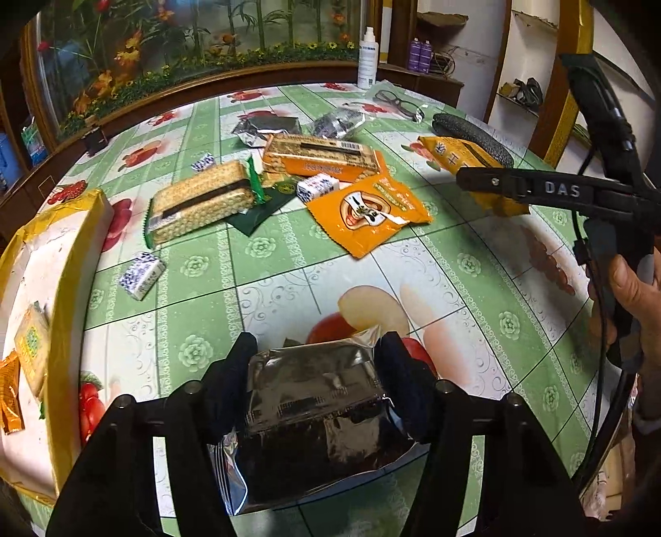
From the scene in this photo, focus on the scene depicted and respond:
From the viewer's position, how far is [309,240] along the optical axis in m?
0.185

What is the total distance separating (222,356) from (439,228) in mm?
190

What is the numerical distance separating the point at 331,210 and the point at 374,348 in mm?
116

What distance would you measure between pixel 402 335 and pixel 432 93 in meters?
1.581

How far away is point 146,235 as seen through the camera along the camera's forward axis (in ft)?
0.556

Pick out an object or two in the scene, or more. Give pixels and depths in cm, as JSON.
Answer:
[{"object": "orange cracker pack", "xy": [322, 157], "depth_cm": 21.4}, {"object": "dark silver foil snack packet", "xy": [318, 417], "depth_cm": 7.9}, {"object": "green cracker pack", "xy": [203, 203], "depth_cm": 17.4}, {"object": "flat orange sachet", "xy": [367, 210], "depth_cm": 18.9}]

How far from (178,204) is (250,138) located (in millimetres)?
137

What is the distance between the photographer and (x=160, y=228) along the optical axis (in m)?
0.172

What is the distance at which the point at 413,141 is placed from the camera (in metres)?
0.303

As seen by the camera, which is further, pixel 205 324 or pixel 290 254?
pixel 290 254

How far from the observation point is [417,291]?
0.521ft

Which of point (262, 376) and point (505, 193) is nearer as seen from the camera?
point (262, 376)

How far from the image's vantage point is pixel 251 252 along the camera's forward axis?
7.02 inches

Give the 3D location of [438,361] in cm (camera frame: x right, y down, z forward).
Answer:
(7.0, 5.3, 12.9)

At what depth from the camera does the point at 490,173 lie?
0.432ft

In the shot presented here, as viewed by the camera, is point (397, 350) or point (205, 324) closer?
point (397, 350)

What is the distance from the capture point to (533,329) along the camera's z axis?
0.447 feet

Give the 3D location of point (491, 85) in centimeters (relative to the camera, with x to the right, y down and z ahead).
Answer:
(101.4, -108.0, 91.3)
